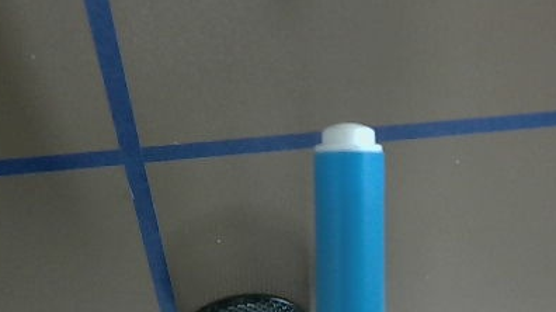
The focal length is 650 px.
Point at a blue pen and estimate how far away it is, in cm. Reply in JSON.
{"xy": [347, 155], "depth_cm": 12.3}
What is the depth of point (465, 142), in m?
0.340
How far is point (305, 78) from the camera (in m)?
0.306
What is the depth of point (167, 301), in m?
0.391
